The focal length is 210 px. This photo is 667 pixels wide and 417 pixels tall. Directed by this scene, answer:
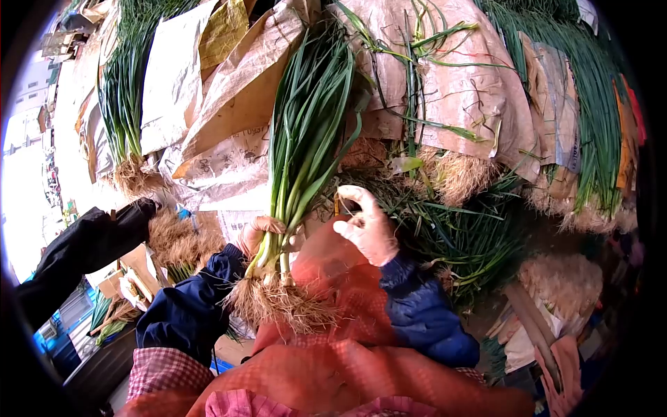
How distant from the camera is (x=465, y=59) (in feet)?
1.112

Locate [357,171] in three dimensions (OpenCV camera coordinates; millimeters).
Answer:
(101, -85, 725)

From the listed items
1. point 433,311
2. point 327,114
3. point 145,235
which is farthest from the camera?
point 145,235

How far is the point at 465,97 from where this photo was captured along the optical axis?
368 mm

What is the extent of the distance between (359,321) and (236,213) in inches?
43.98

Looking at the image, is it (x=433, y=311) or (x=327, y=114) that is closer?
(x=433, y=311)

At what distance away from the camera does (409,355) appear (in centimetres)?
20.4

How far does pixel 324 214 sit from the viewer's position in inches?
44.02

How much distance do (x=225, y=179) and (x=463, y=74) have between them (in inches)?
25.79

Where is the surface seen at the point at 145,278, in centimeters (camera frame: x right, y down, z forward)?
(-255.7, 114.1, 197.9)

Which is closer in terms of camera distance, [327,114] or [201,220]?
[327,114]

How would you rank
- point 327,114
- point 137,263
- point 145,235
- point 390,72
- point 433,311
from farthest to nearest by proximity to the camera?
1. point 137,263
2. point 145,235
3. point 390,72
4. point 327,114
5. point 433,311

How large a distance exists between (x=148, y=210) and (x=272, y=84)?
1.515 metres

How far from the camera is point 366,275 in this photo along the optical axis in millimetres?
467

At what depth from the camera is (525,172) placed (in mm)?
403

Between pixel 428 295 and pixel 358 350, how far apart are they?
0.421 feet

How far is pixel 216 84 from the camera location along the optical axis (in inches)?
13.55

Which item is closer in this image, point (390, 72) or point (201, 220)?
point (390, 72)

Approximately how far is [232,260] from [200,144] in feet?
0.695

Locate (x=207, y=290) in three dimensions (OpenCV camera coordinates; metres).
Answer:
(-0.185, 0.144, 0.266)

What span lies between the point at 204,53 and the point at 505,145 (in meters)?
0.797

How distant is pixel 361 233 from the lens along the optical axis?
0.318 meters

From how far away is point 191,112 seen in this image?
0.431 metres
